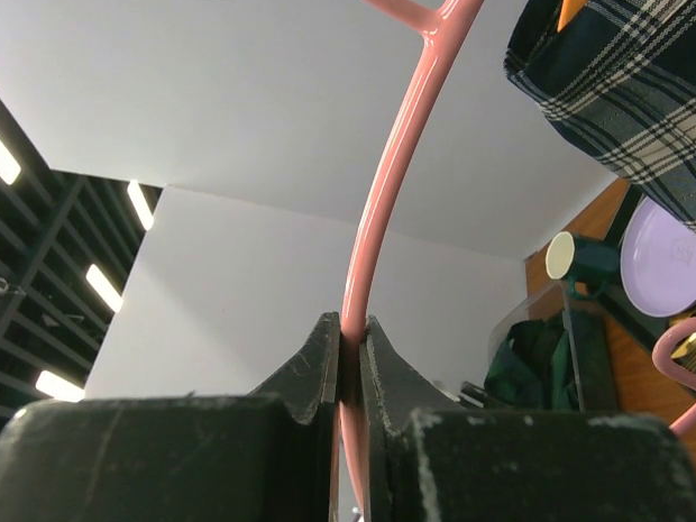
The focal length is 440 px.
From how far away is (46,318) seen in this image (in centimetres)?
271.9

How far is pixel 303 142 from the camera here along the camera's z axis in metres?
0.88

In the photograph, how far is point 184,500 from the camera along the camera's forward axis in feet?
0.10

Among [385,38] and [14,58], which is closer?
[385,38]

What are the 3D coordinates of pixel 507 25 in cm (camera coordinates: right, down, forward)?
(22.4, -33.0, 61.6)

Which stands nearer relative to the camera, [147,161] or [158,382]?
[158,382]

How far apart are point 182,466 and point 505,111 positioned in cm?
80.8

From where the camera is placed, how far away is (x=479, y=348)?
101.2 cm

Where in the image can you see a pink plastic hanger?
[385,185]

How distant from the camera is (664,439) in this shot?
3.2cm

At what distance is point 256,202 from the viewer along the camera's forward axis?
1077 mm

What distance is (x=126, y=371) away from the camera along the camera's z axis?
2.865 feet

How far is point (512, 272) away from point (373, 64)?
658 mm

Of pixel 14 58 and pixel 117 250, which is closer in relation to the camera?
pixel 14 58

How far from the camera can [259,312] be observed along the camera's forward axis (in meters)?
0.97

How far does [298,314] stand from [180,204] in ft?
1.28

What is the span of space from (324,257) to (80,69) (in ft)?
1.96

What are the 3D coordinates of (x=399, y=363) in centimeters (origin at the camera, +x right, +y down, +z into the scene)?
(1.2, 2.3, 9.9)
